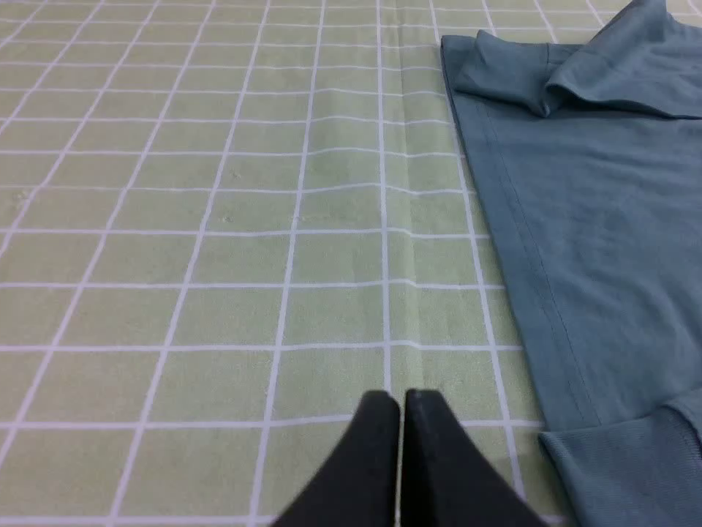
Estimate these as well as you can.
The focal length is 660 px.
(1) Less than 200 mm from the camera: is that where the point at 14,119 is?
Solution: No
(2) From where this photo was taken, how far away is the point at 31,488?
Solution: About 239 mm
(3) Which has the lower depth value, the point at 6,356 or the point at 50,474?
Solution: The point at 50,474
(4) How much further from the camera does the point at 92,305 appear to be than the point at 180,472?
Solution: About 64 mm
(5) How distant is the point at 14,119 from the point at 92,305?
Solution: About 193 mm
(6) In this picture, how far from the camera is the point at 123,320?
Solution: About 298 mm
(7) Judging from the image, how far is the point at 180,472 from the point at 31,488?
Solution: About 51 mm
